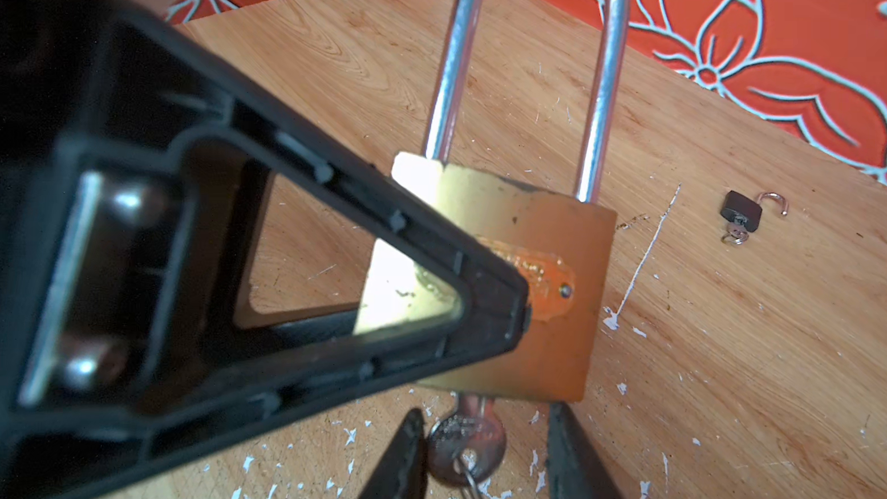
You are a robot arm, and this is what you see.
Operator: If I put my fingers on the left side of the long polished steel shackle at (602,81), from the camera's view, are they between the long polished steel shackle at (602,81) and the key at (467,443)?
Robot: yes
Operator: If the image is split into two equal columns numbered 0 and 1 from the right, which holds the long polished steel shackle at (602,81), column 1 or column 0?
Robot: column 0
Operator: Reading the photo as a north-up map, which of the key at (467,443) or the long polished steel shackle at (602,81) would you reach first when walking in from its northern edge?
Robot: the long polished steel shackle
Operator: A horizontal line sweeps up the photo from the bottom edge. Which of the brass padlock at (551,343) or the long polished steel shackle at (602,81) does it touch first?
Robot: the brass padlock
